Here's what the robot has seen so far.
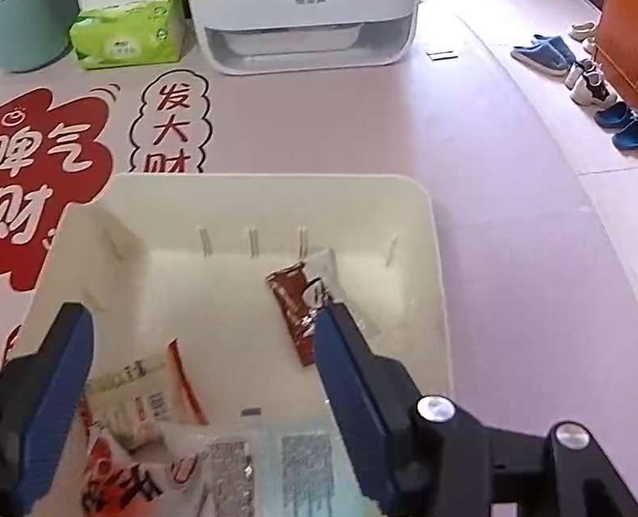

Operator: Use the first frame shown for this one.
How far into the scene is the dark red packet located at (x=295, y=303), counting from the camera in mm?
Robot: 355
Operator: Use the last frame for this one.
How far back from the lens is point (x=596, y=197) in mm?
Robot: 1446
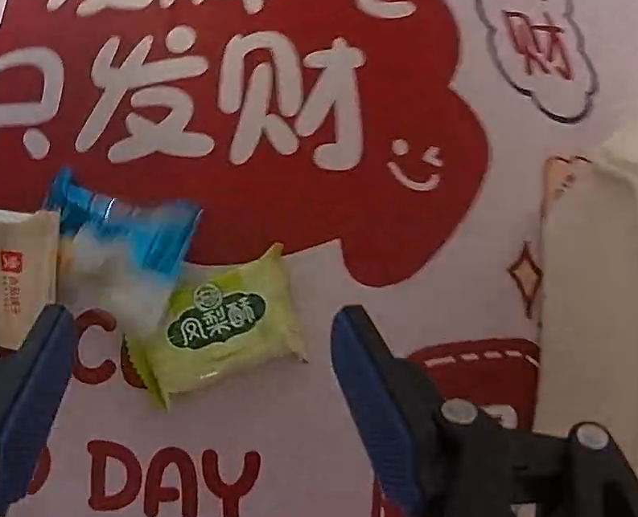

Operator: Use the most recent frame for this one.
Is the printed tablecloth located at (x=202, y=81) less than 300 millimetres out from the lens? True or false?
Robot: True
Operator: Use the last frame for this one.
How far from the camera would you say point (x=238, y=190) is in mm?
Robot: 214
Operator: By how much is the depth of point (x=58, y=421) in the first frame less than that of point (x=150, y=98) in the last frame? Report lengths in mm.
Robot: 134
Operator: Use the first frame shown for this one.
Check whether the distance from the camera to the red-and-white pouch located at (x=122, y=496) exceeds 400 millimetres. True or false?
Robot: False
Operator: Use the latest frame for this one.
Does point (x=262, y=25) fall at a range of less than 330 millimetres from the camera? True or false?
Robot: True
